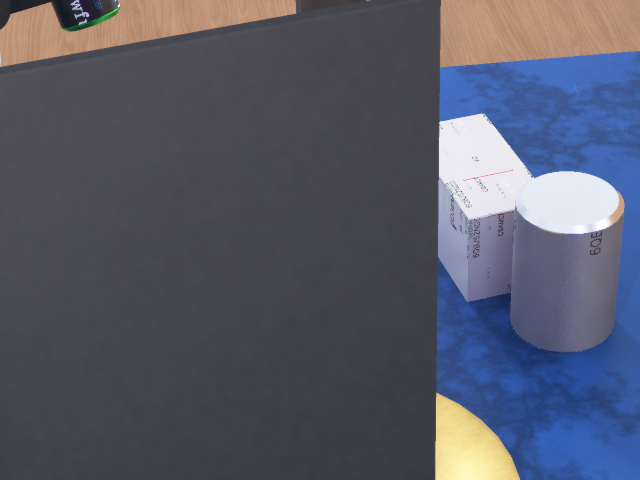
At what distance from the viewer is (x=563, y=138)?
1.390 m

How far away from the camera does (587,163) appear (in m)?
1.358

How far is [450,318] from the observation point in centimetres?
119.6

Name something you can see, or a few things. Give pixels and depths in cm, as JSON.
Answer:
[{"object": "can", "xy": [566, 261], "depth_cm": 110.8}]

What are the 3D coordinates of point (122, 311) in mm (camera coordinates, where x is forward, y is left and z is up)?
(718, 86, -31)

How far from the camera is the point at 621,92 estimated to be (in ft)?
4.755

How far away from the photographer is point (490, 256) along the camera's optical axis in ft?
3.911

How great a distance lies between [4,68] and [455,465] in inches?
20.11

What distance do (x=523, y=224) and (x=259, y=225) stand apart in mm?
432

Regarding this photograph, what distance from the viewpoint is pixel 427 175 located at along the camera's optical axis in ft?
2.394

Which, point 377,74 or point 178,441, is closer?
point 377,74

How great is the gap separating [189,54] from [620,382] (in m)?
0.567

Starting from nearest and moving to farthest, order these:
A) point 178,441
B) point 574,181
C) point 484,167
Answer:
point 178,441
point 574,181
point 484,167

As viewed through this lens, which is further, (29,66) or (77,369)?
(77,369)

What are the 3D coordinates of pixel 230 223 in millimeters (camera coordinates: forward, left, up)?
(710, 39, 7)

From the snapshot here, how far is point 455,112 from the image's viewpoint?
1431 mm

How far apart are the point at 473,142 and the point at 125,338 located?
573 mm

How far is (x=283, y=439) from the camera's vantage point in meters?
0.790
